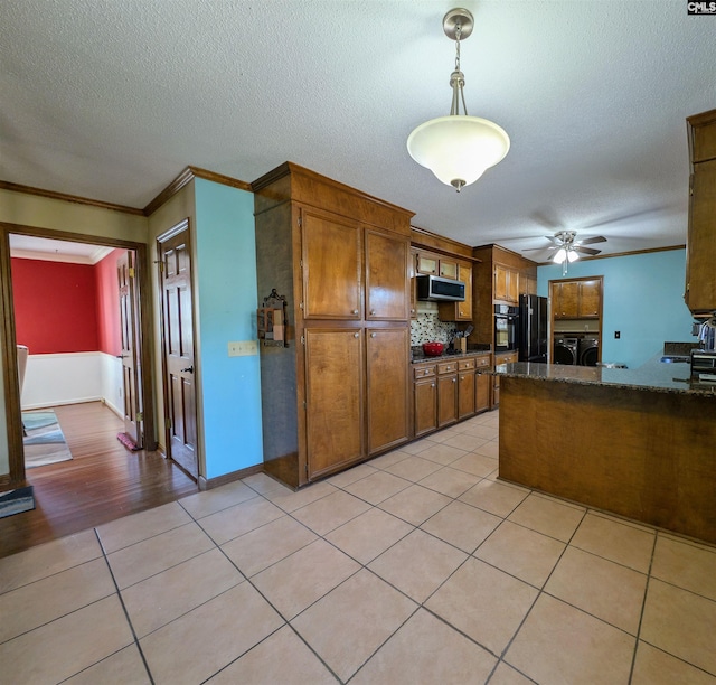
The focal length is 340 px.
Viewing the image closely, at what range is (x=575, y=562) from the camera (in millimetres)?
1789

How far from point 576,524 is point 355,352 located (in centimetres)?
192

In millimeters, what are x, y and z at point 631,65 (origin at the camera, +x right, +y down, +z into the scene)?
(1217, -1232, 1516)

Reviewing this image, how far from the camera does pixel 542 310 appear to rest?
232 inches

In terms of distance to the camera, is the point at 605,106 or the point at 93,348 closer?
the point at 605,106

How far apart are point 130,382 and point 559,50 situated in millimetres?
4466

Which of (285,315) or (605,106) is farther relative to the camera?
(285,315)

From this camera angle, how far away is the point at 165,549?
77.0 inches

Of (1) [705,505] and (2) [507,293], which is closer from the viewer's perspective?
(1) [705,505]

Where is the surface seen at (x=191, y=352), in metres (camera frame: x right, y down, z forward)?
(-1.31, 0.08, 2.69)

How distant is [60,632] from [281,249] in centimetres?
233

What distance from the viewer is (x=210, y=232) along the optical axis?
8.46 feet

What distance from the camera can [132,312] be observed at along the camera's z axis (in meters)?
3.52

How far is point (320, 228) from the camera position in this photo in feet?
8.66

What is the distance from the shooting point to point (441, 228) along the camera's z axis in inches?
159

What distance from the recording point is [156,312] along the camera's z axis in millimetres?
3326

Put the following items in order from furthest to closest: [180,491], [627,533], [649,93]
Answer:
[180,491]
[627,533]
[649,93]

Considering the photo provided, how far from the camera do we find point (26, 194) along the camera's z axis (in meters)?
2.70

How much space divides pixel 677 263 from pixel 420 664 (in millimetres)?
6329

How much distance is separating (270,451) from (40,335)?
5.22m

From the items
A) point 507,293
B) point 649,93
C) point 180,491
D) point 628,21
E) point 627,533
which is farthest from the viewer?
point 507,293

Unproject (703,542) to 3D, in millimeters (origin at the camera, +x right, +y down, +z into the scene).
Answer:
(1962, 1135, 1938)

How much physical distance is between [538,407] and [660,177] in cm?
206
